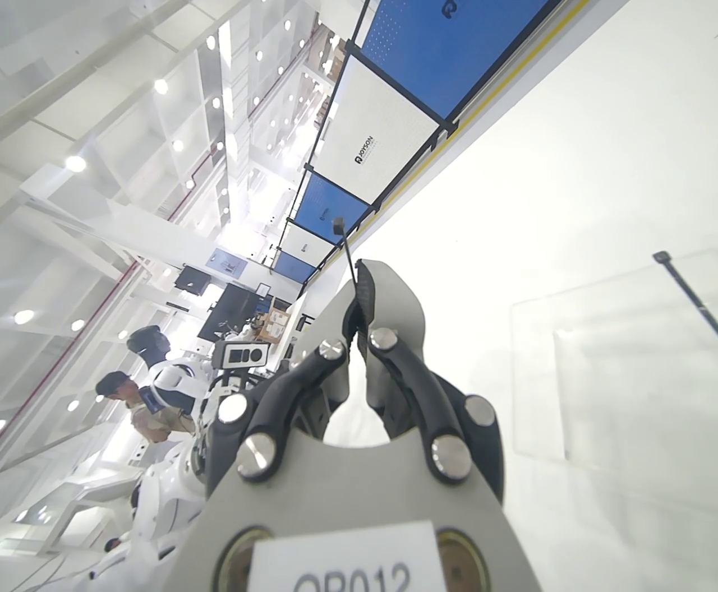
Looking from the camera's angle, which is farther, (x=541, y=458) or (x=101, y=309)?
(x=101, y=309)

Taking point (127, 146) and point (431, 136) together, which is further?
point (127, 146)

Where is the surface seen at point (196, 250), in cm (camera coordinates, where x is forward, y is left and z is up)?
(513.0, 344.1, 62.2)

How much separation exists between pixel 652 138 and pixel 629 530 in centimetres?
25.2

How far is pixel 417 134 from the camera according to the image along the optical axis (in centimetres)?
245.3

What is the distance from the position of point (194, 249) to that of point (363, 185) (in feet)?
13.19

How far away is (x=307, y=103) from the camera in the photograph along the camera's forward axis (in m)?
7.17

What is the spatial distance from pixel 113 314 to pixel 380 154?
7.30 metres

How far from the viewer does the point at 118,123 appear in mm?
4894

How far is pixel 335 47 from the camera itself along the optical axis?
283.18 inches

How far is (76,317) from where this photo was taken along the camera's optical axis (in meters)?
5.82

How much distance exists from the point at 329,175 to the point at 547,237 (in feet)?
10.67

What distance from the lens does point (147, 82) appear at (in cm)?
482.3

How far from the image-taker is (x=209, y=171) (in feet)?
22.34

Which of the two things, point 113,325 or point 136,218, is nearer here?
point 136,218

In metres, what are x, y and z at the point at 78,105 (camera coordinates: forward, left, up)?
(4.322, 4.996, 3.050)

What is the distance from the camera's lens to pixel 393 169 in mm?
2880
